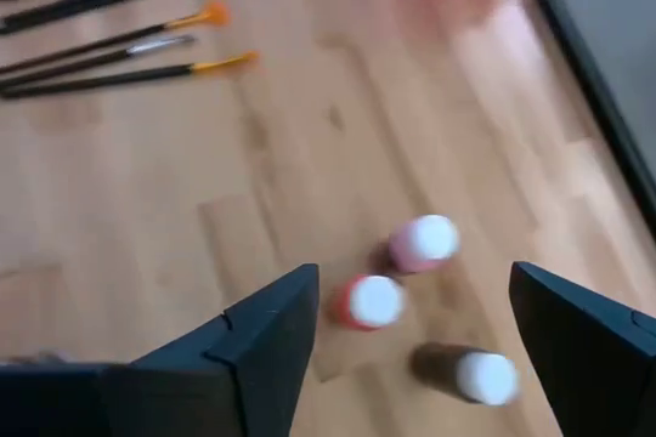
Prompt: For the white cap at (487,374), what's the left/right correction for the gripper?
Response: Right: 4.5 centimetres.

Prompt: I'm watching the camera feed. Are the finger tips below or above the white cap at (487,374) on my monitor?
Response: Above.

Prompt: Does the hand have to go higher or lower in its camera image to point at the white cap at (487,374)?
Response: Down.

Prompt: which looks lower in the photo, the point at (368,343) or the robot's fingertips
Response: The point at (368,343).

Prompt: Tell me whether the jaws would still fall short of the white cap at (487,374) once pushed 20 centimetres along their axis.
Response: No.

